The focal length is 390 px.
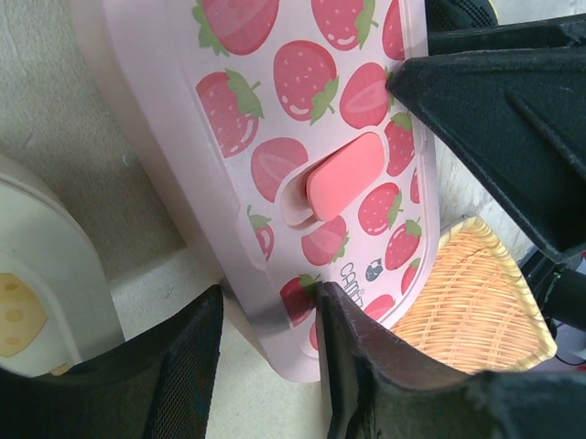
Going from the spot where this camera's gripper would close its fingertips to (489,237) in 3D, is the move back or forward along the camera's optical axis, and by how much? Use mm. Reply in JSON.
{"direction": "forward", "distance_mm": 112}

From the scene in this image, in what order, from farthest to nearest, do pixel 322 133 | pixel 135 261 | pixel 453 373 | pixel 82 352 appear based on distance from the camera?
pixel 135 261, pixel 322 133, pixel 82 352, pixel 453 373

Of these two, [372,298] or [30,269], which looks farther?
[372,298]

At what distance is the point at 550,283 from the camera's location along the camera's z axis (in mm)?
439

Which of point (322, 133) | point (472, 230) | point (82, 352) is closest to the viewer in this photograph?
point (82, 352)

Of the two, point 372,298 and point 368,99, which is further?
point 372,298

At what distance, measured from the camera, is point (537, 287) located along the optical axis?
436 millimetres

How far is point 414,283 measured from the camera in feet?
0.610

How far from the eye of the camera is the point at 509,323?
33.5cm

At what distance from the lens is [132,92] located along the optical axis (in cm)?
9.0

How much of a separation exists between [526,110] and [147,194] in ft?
0.425

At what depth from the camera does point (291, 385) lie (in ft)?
0.784

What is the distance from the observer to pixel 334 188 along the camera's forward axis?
5.11 inches

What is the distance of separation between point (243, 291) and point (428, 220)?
0.093 metres

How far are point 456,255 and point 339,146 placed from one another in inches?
7.13

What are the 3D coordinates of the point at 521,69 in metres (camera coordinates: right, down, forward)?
(0.065, -0.043, 0.111)

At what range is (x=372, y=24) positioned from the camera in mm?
120

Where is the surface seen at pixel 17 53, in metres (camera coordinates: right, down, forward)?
(-0.078, -0.047, 0.111)

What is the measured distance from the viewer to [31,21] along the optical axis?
4.37 inches

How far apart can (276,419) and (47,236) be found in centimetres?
20.0

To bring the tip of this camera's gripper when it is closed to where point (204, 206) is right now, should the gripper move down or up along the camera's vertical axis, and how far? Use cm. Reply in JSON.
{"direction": "up", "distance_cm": 2.9}

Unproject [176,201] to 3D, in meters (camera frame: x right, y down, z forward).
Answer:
(-0.034, -0.005, 0.115)

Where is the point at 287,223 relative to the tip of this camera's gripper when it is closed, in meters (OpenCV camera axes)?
(0.005, -0.024, -0.021)

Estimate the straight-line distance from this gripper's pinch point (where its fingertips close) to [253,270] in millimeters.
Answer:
25

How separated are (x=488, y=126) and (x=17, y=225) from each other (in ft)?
0.427

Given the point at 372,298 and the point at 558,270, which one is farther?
the point at 558,270

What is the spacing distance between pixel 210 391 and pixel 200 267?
6.4cm
